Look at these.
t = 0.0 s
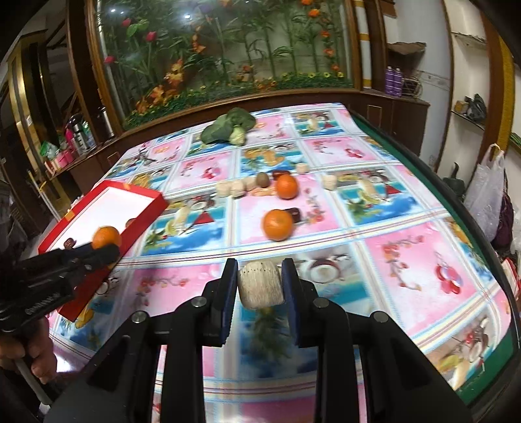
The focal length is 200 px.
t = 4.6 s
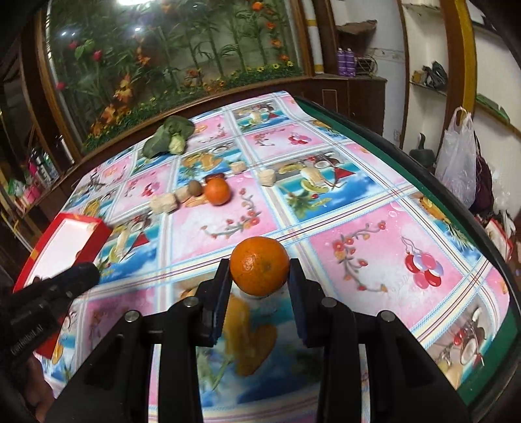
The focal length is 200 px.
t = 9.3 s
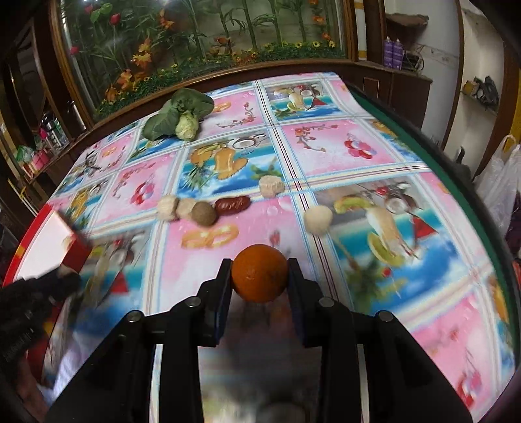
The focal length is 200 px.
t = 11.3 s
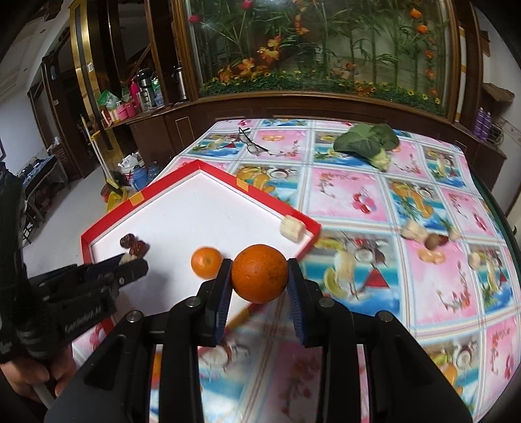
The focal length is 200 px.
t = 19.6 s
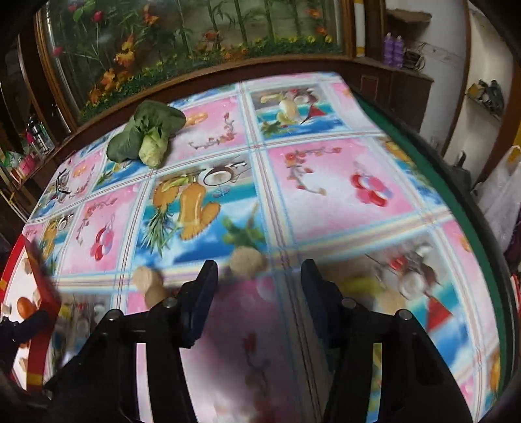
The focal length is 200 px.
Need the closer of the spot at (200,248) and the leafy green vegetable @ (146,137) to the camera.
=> the spot at (200,248)
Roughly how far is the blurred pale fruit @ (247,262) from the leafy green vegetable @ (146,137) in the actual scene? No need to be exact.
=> 204 mm
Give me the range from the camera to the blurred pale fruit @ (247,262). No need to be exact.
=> 123 mm
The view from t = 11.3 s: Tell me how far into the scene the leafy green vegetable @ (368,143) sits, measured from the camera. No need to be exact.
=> 315 mm
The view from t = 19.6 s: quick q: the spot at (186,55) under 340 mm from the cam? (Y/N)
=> N
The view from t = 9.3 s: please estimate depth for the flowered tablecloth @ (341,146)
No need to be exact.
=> 219 mm
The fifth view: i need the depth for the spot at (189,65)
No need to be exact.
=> 771 mm
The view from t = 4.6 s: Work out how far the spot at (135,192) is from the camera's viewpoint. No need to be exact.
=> 322 mm
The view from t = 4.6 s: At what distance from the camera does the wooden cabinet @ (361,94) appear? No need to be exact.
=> 1033 mm
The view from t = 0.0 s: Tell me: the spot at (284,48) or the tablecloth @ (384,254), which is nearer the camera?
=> the tablecloth @ (384,254)
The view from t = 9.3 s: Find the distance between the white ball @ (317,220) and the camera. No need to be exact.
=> 142 mm
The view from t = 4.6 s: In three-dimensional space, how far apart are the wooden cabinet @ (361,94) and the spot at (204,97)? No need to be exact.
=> 1019 mm
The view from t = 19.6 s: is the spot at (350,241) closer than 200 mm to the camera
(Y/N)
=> Y
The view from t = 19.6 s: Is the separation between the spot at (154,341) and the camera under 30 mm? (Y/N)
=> N
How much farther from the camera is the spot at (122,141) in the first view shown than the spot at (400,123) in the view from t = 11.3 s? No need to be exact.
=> 277 mm
